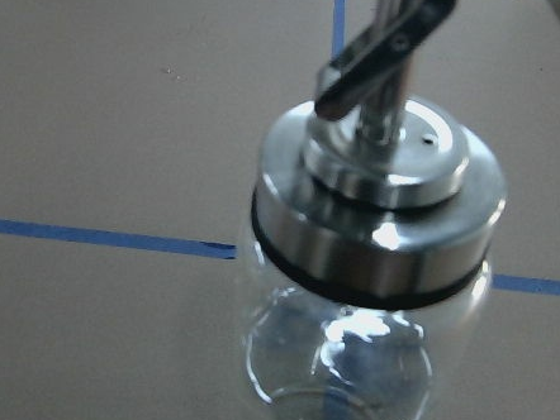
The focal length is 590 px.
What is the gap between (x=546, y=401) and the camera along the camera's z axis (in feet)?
0.886

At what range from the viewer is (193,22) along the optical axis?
50.7cm

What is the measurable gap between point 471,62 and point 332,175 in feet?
1.407

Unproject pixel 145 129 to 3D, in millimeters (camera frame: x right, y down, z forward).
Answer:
(-91, -54, 392)

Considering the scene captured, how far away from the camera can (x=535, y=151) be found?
0.410 meters

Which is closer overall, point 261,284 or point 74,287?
point 261,284

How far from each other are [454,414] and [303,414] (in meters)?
0.140

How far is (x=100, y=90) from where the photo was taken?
1.382ft

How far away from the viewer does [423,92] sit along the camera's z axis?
453mm

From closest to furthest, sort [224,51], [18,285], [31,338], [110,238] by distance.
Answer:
[31,338]
[18,285]
[110,238]
[224,51]

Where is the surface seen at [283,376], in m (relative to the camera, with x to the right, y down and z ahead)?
(0.001, 0.041, 0.144)

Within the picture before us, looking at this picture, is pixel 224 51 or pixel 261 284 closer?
pixel 261 284

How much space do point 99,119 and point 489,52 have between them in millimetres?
334

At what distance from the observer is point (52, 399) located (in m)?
0.251

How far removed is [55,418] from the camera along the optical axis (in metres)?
0.245

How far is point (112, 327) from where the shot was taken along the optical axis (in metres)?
0.279

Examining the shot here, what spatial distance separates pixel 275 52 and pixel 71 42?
0.163 metres

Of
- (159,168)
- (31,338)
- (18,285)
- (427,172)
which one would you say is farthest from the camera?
(159,168)

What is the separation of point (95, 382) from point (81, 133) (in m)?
0.185

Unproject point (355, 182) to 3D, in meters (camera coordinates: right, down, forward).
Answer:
(0.014, -0.005, 0.109)

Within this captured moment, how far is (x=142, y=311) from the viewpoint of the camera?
0.288m

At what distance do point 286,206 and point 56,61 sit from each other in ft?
1.283

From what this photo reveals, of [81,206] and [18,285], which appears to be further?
[81,206]
